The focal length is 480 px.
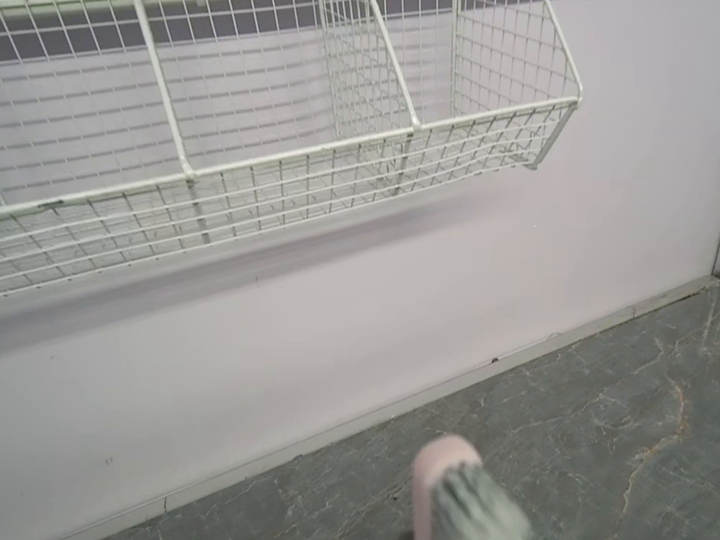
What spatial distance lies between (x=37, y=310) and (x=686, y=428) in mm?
561

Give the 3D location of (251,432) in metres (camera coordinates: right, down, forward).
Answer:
(-0.102, 0.150, 0.496)

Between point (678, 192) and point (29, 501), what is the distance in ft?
2.44

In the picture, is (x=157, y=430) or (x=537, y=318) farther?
(x=537, y=318)

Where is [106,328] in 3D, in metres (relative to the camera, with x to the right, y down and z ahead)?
(-0.196, 0.044, 0.421)

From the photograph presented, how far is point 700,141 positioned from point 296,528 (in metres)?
0.61

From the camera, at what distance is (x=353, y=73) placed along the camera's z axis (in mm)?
370

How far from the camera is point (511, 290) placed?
54.1 cm

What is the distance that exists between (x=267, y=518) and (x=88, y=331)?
20.3cm

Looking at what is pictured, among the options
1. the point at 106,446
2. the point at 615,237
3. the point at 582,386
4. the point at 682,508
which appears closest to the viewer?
the point at 682,508

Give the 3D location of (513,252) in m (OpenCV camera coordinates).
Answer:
(0.175, -0.018, 0.523)

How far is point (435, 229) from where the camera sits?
482 millimetres

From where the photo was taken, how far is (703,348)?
50.5cm

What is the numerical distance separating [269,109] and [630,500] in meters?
0.42

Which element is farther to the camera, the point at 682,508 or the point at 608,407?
the point at 608,407

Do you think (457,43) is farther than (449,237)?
No

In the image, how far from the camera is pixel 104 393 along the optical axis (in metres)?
0.44

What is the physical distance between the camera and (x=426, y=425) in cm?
48.2

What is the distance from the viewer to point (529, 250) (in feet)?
1.74

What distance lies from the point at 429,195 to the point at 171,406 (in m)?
0.30

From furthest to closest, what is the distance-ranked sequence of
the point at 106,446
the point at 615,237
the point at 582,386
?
the point at 615,237 > the point at 582,386 > the point at 106,446

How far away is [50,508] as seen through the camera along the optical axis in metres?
0.46

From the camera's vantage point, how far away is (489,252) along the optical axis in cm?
51.4
